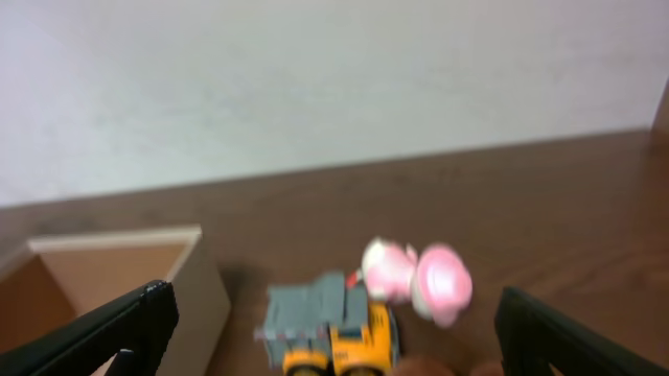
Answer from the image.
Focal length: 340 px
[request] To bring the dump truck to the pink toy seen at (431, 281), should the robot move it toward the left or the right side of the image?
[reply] Right.
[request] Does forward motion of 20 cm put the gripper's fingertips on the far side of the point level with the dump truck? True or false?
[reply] True.
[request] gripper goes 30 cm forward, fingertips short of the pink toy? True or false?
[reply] False.
